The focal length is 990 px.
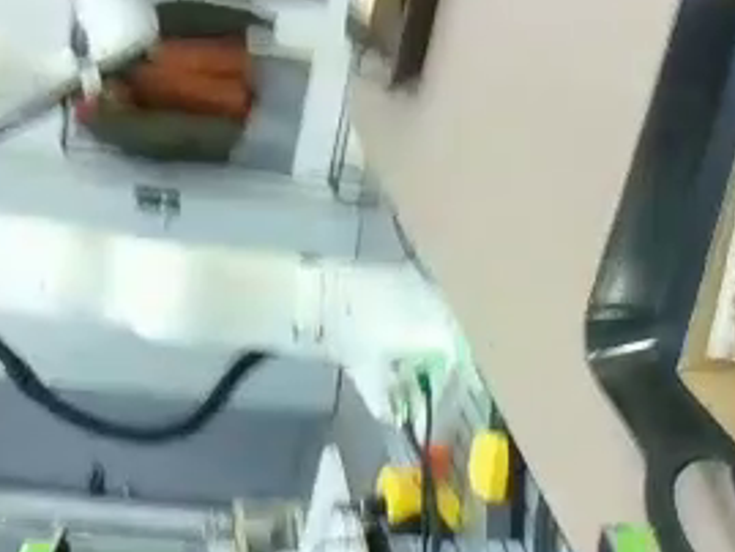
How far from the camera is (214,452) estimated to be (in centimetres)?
481.2

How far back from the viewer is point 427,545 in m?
1.076

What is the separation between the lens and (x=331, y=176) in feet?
14.853

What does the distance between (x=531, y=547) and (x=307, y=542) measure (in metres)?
0.598

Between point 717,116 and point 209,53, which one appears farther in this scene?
point 209,53

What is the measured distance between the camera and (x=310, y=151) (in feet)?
14.698

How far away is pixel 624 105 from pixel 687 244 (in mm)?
115

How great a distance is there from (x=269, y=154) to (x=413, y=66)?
3.605m

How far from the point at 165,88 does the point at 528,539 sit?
340.6 cm

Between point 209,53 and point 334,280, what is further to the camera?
point 209,53

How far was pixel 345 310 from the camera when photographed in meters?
1.108

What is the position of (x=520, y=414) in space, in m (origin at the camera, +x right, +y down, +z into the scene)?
(0.095, 0.085, 0.606)

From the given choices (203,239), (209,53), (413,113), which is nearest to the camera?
(413,113)

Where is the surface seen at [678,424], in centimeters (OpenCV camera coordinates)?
(13.2, 6.3, 40.4)

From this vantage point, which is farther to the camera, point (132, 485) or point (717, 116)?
point (132, 485)

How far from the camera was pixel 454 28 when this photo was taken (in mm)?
808

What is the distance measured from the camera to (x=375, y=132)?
103.9 cm

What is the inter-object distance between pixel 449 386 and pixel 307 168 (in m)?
3.474

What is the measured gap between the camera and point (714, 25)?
1.316 feet

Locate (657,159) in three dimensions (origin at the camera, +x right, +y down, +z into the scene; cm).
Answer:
(12.9, -5.1, 42.8)

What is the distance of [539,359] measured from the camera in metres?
0.586

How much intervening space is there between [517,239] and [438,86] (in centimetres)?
24.9

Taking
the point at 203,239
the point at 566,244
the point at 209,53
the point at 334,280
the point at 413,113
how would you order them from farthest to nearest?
the point at 203,239
the point at 209,53
the point at 334,280
the point at 413,113
the point at 566,244
